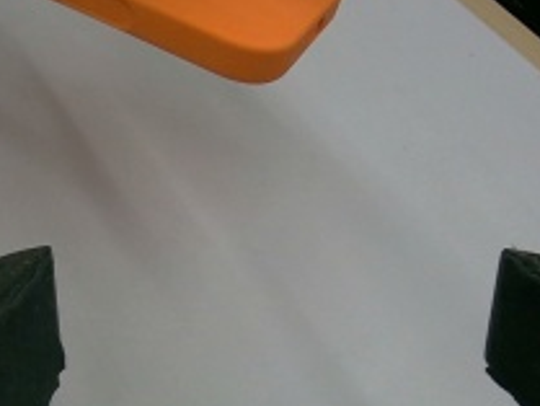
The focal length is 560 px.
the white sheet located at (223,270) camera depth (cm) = 22.3
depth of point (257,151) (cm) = 27.4
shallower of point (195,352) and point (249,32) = point (249,32)
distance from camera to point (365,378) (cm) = 21.3
